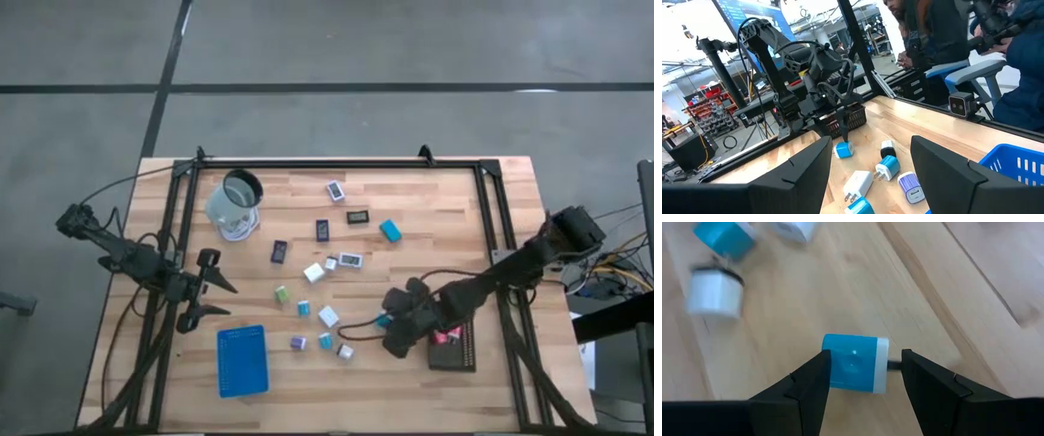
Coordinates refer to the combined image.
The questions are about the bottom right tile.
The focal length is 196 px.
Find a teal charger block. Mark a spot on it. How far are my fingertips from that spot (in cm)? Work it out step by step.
Where the fingertips would meet: at (870, 360), depth ≈ 10.9 cm
Teal charger block: at (854, 363), depth ≈ 11.2 cm
Ahead = object depth − fingertip depth = 11.2 − 10.9 = 0.3 cm
Right of the fingertips ≈ -0.9 cm
Down from the fingertips ≈ 0.2 cm
Straight-line distance = √(ahead² + right² + down²) = √(0.3² + (-0.9)² + 0.2²) = 1.0 cm
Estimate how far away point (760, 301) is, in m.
0.159
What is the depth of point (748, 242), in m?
0.159
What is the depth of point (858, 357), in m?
0.112
